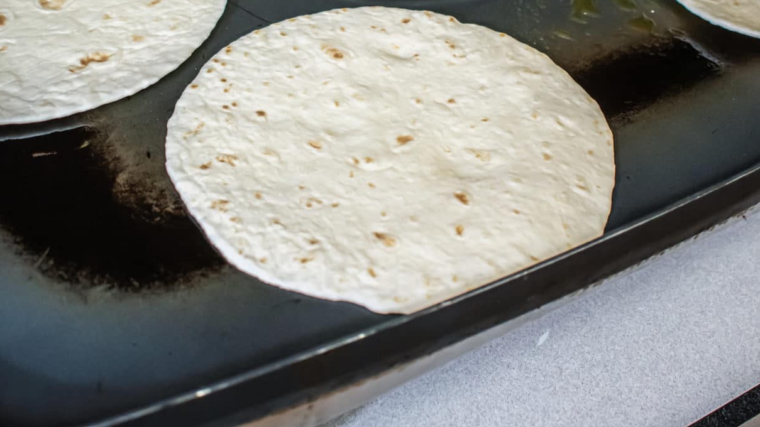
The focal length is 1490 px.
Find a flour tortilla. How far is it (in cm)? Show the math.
Pixel: (386, 158)
Edges: (167, 146), (611, 166)
Apparent size = √((611 - 167)² + (166 - 146)²) = 444 px
True size ≈ 21.2 cm
Depth = focal length · true size / apparent size = 1490 · 21.2 / 444 = 71.1 cm
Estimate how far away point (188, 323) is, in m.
0.65
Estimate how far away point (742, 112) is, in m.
0.75
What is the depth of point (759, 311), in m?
0.72
